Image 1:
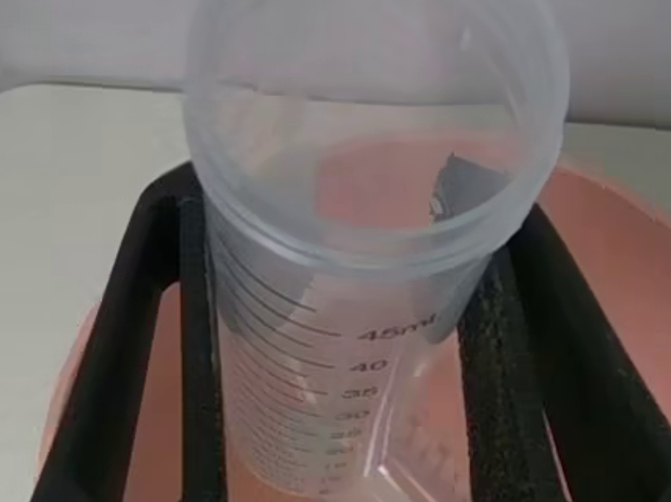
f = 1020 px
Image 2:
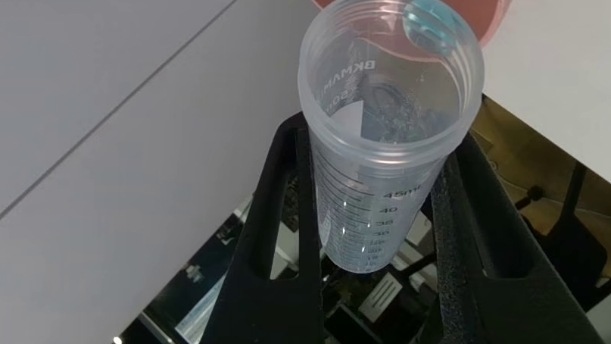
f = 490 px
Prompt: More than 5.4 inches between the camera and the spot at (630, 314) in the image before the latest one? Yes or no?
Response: yes

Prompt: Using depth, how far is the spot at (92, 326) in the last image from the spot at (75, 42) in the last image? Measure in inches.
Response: 15.3

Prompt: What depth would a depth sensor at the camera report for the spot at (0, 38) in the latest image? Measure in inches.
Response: 10.7

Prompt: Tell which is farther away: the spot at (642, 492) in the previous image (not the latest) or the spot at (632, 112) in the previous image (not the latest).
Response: spot at (632, 112) in the previous image (not the latest)

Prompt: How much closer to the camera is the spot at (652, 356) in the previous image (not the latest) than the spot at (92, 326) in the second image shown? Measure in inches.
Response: 13.8

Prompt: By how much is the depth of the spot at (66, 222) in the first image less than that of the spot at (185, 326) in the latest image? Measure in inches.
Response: 127.1

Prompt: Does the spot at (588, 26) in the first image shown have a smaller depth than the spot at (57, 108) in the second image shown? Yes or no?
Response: yes

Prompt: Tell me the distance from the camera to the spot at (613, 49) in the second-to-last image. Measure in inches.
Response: 11.8

